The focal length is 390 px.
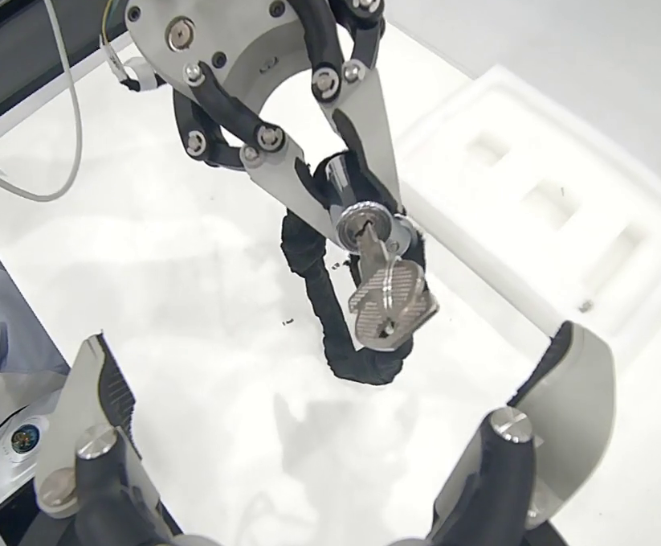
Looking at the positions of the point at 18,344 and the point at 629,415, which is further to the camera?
the point at 18,344

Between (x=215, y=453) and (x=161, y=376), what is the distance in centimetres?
10.1

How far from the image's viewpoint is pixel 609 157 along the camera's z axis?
0.425m

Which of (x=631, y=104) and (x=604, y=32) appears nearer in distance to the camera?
(x=631, y=104)

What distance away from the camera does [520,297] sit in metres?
0.391

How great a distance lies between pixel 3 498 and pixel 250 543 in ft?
1.778

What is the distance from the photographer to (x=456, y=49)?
51.98 inches

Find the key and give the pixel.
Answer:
[390, 301]

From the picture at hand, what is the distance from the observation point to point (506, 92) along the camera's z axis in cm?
46.3

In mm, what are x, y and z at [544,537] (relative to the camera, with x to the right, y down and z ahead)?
(45, 55, 75)

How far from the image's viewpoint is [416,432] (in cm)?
36.5

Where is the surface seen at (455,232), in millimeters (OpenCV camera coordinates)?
(128, -41, 409)

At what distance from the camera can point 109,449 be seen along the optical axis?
0.075 meters

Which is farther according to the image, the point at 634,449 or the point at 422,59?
the point at 422,59

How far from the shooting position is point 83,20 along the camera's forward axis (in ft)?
2.932

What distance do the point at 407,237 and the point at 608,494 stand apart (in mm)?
370

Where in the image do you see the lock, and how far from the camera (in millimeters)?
(365, 220), 142 millimeters

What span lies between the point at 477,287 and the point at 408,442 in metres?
0.181

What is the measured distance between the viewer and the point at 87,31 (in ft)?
2.867
